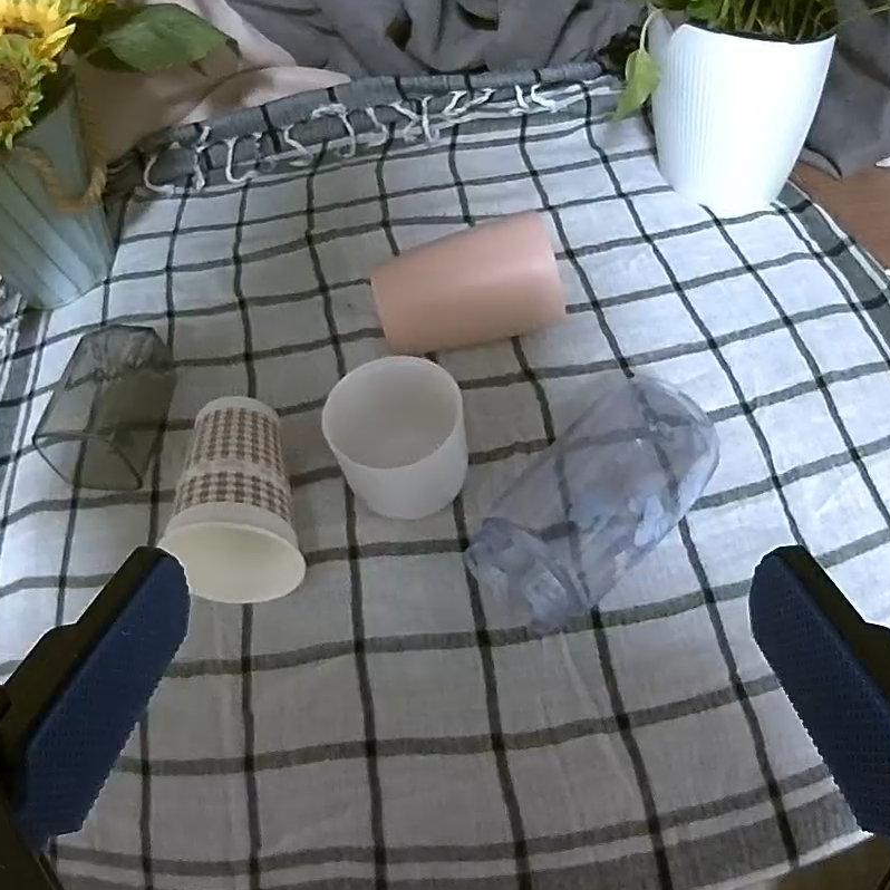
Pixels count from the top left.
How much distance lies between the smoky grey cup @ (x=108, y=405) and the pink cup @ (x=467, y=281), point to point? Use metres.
They're about 0.260 metres apart.

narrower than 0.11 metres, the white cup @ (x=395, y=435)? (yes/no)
yes

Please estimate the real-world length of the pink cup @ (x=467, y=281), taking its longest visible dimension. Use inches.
4.3 inches or so.

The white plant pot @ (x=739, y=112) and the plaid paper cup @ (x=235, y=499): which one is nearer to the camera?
That would be the plaid paper cup.

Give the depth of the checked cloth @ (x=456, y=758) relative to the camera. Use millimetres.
Roughly 278 millimetres.

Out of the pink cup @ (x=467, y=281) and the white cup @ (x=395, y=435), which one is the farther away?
Probably the pink cup.

